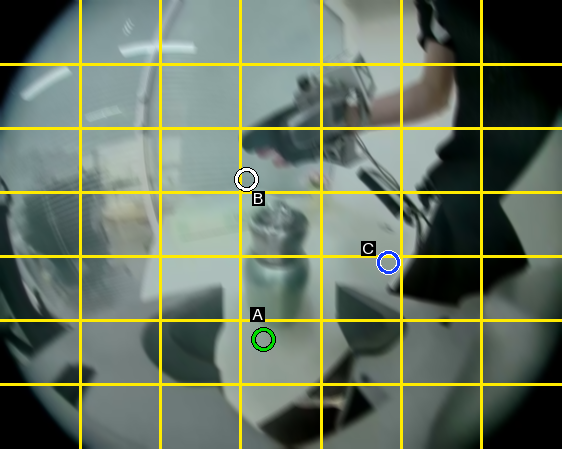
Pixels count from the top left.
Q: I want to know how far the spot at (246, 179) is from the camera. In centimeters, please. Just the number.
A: 58.2
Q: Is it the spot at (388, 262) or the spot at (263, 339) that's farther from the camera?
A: spot at (388, 262)
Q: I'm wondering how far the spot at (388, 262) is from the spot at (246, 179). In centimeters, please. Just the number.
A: 60.9
